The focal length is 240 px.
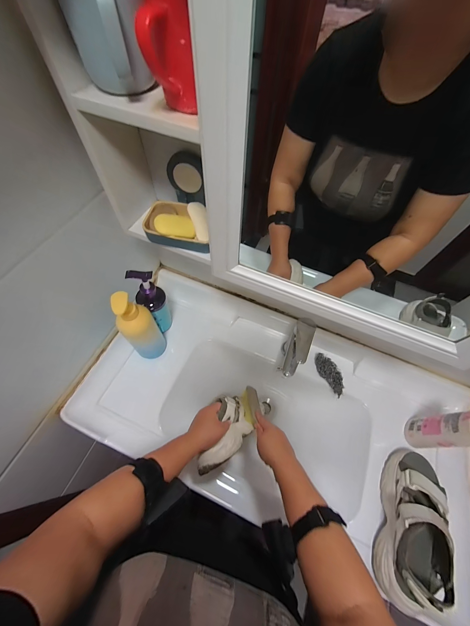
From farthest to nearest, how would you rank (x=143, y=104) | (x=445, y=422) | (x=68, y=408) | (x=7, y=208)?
(x=68, y=408) → (x=445, y=422) → (x=7, y=208) → (x=143, y=104)

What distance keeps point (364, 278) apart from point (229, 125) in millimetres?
524

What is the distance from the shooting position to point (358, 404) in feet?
1.94

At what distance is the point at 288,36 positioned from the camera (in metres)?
0.49

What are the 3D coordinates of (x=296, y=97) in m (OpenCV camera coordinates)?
(0.141, -0.499, 0.559)

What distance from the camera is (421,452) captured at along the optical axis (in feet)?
1.92

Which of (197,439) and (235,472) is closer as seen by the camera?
(197,439)

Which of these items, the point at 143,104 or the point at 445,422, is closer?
the point at 143,104

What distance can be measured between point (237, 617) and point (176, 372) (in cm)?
45.9

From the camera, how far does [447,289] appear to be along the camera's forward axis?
1.57 metres

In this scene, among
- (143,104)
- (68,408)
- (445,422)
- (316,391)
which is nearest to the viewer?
(143,104)

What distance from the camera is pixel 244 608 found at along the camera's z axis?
23.6cm

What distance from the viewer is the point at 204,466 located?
0.46m

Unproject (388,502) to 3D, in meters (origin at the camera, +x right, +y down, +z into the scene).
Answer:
(0.318, 0.393, 0.501)

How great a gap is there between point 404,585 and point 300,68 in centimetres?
100.6

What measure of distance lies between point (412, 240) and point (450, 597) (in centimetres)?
65.1

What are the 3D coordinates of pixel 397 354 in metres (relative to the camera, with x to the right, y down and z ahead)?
(0.425, 0.107, 0.631)

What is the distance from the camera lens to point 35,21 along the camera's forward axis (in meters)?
0.25

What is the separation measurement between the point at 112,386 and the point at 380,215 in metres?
0.78

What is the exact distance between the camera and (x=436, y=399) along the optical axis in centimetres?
61.8

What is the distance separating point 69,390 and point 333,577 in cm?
58.4

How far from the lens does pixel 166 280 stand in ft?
2.39
